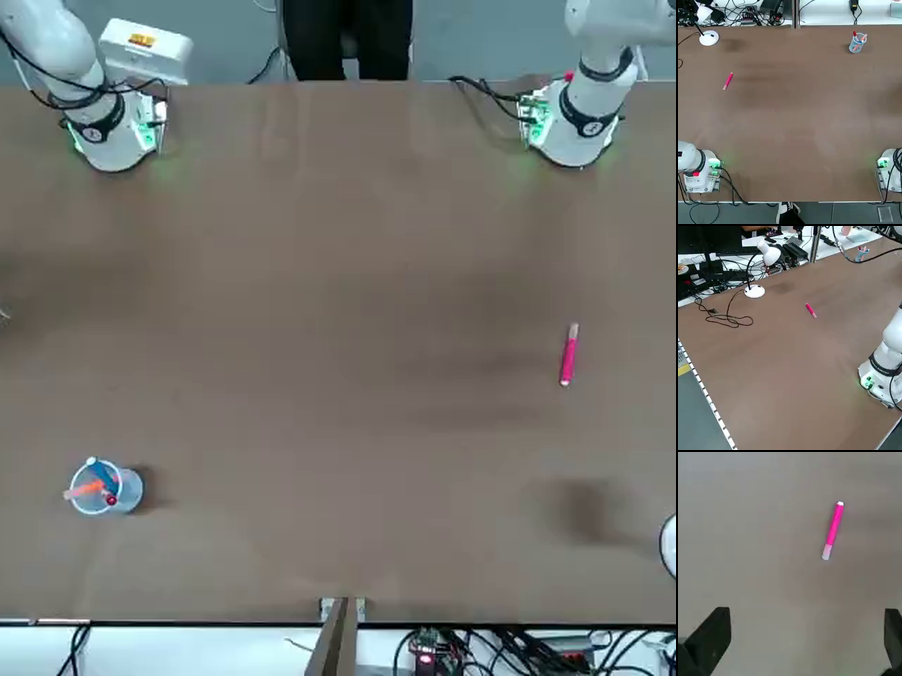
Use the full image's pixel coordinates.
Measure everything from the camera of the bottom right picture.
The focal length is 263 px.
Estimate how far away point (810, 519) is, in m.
0.57
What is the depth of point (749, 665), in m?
0.66
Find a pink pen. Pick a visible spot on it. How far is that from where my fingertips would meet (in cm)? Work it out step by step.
Where the fingertips would meet: pixel (808, 612), depth ≈ 15.6 cm
Pink pen: pixel (832, 530), depth ≈ 56.5 cm
Forward = object depth - fingertip depth = 56.5 - 15.6 = 40.9 cm
Right of the fingertips ≈ 2.8 cm
Down from the fingertips ≈ -4.4 cm
Straight-line distance = √(forward² + right² + down²) = √(40.9² + 2.8² + (-4.4)²) = 41.2 cm
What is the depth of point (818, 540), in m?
0.58
